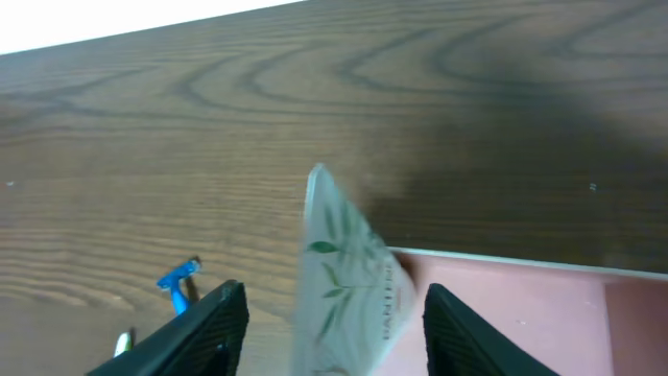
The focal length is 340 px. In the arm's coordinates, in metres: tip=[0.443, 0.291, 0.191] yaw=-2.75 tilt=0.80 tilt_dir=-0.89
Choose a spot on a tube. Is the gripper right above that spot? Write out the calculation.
Tube: at (350, 277)
Going straight down, the gripper lands at: (334, 310)
Gap right in the picture ≈ 0.002 m
Gap up in the picture ≈ 0.010 m
Picture right, in the arm's axes = (cos(yaw), sin(yaw)) = (cos(-2.75), sin(-2.75)) = (-0.924, -0.382)
Picture up, in the arm's axes = (-sin(yaw), cos(yaw)) = (0.382, -0.924)
Move = gap right * picture right + gap up * picture up = 0.002 * (-0.924, -0.382) + 0.010 * (0.382, -0.924) = (0.002, -0.010) m
Target = tip + move = (0.443, 0.291) + (0.002, -0.010) = (0.445, 0.281) m
Distance to move = sqrt(0.002^2 + (-0.010)^2) = 0.010 m
Lined up (within 0.02 m)? 0.010 < 0.02, so yes
